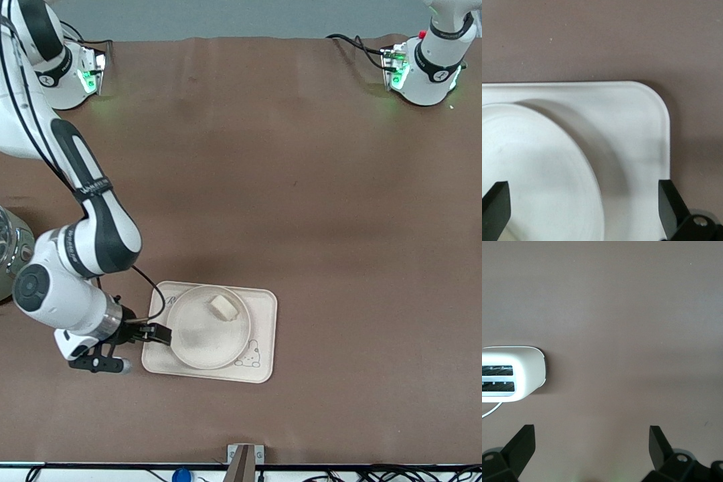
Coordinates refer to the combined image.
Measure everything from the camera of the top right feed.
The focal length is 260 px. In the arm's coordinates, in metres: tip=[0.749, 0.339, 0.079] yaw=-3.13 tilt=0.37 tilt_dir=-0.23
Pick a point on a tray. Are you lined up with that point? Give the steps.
Tray: pixel (647, 130)
Going straight down, the gripper lands at: (617, 155)
Gap right in the image ≈ 0.027 m
Gap up in the image ≈ 0.025 m
Image right, in the arm's axes = (cos(yaw), sin(yaw)) = (cos(-3.13), sin(-3.13)) = (-1.000, -0.012)
Image up, in the arm's axes = (-sin(yaw), cos(yaw)) = (0.012, -1.000)
Move = gap right × image right + gap up × image up = 0.027 × (-1.000, -0.012) + 0.025 × (0.012, -1.000) = (-0.027, -0.025) m
New position = tip + move = (0.749, 0.339) + (-0.027, -0.025) = (0.722, 0.314) m
Distance to move = √((-0.027)² + (-0.025)²) = 0.037 m
Lined up (within 0.02 m)? 0.037 ≥ 0.02, so no
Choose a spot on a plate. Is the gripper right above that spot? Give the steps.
Plate: pixel (519, 177)
Going straight down, the gripper lands at: (617, 155)
Gap right in the image ≈ -0.105 m
Gap up in the image ≈ -0.031 m
Image right, in the arm's axes = (cos(yaw), sin(yaw)) = (cos(-3.13), sin(-3.13)) = (-1.000, -0.012)
Image up, in the arm's axes = (-sin(yaw), cos(yaw)) = (0.012, -1.000)
Move = gap right × image right + gap up × image up = -0.105 × (-1.000, -0.012) + (-0.031) × (0.012, -1.000) = (0.105, 0.032) m
New position = tip + move = (0.749, 0.339) + (0.105, 0.032) = (0.854, 0.371) m
Distance to move = √(0.105² + 0.032²) = 0.110 m
Lined up (within 0.02 m)? 0.110 ≥ 0.02, so no
